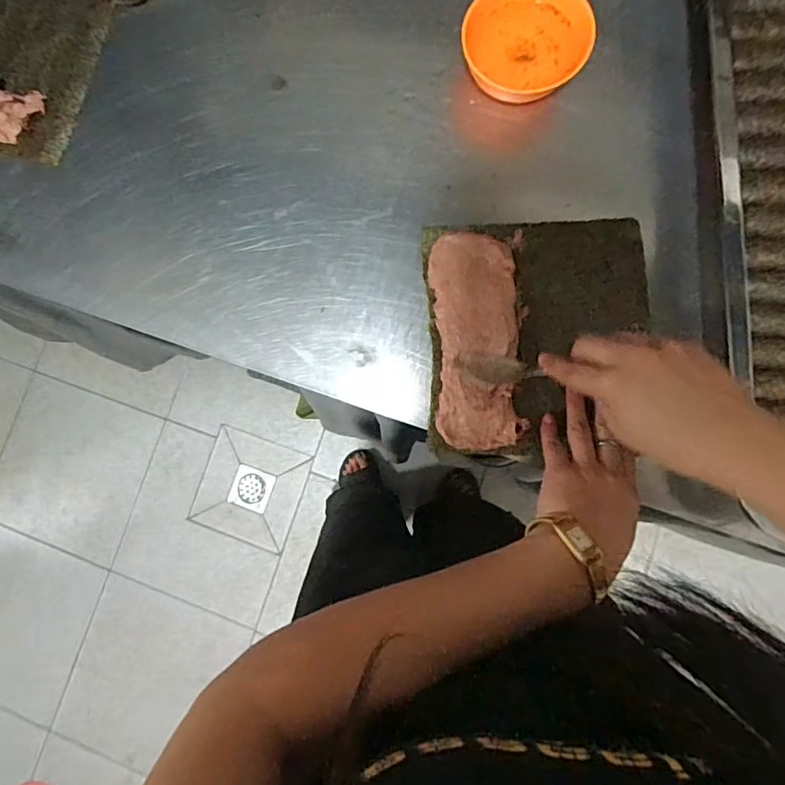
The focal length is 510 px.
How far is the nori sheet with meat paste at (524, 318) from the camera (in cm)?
43.0
